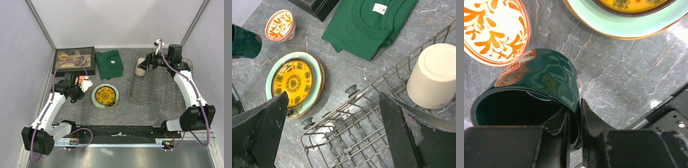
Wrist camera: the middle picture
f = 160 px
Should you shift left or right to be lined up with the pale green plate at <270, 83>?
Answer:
The answer is left.
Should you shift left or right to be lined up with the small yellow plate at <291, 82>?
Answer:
The answer is left.
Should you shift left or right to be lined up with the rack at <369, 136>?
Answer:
The answer is right.
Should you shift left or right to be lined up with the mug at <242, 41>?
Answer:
The answer is left.
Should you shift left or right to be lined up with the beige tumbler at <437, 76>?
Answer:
The answer is right.
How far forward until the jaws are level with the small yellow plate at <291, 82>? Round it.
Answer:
22 cm in the pointing direction.
